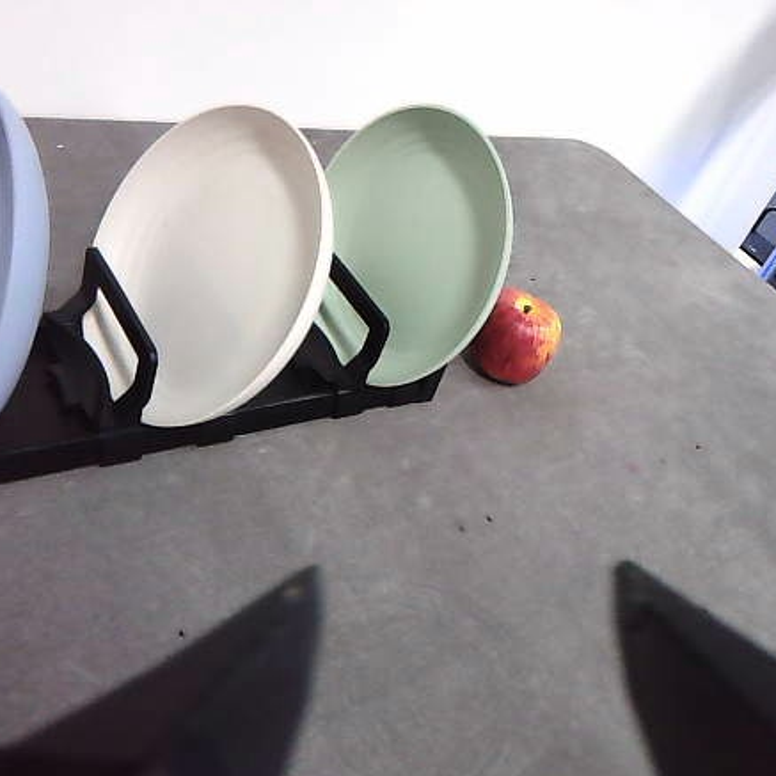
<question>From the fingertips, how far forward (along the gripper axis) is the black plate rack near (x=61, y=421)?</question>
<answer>Approx. 335 mm</answer>
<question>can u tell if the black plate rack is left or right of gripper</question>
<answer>Left</answer>
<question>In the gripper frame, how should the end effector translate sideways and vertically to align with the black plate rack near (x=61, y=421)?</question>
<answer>240 mm to the left, 93 mm down</answer>
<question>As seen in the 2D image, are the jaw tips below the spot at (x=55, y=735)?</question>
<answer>No</answer>
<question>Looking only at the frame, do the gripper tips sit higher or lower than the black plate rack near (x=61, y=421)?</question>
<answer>Lower</answer>
